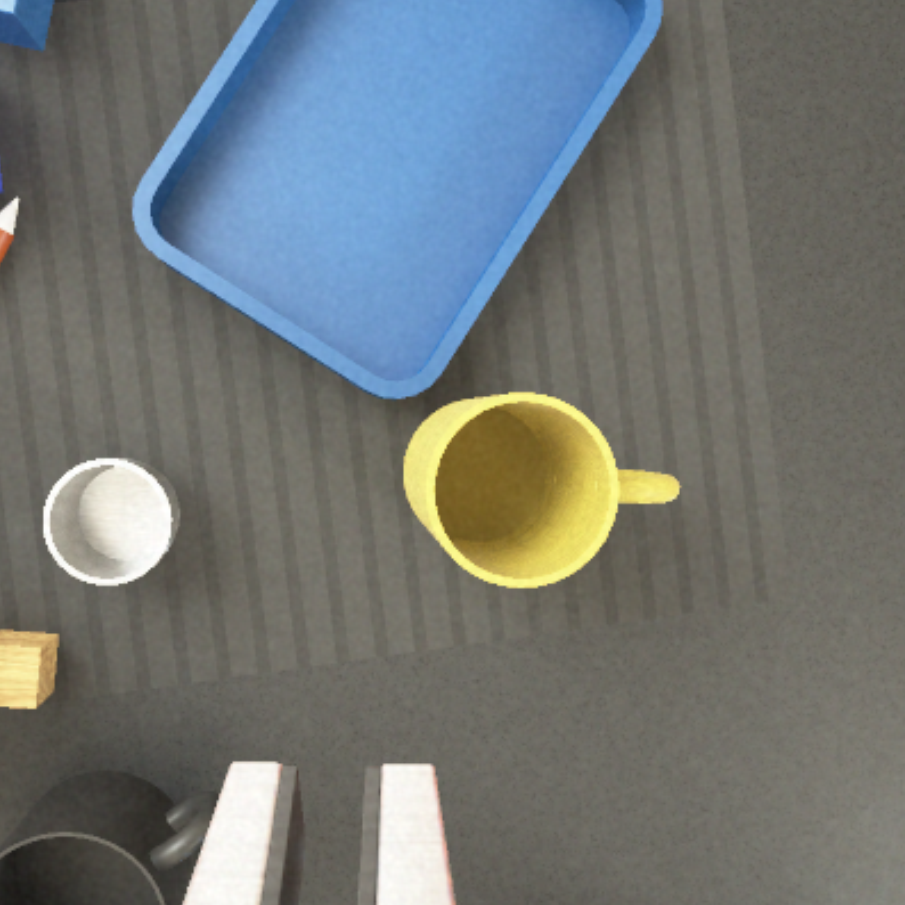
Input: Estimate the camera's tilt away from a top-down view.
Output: 8°
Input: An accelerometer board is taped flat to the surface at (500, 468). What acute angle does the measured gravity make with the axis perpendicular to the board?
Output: 0°
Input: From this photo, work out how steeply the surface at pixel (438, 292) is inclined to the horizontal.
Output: 0°
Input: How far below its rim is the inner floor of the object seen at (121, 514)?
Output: 0.035 m
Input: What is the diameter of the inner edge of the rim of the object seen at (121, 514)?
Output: 0.047 m
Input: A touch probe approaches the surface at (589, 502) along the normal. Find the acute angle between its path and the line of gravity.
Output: 90°
